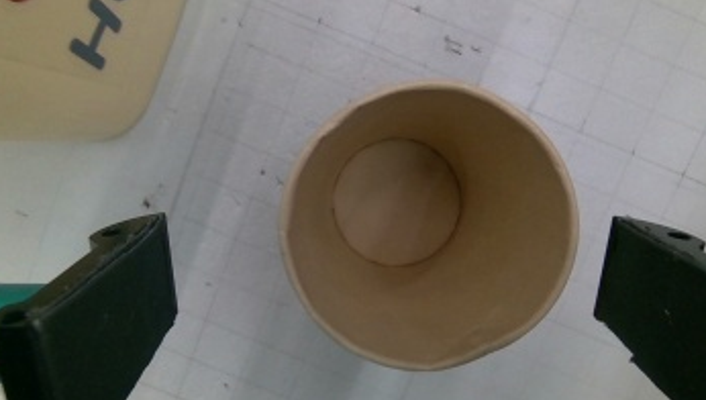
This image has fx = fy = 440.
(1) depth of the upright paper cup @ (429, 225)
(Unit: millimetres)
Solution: Depth: 189 millimetres.
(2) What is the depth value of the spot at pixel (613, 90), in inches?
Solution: 7.4 inches, roughly.
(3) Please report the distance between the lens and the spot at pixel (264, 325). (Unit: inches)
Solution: Looks like 7.6 inches.
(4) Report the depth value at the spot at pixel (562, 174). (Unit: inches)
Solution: It's roughly 4.3 inches from the lens.
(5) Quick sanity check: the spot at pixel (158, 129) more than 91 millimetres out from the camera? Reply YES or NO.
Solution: YES
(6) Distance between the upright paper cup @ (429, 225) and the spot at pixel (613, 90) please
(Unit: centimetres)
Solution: The distance is about 9.5 centimetres.
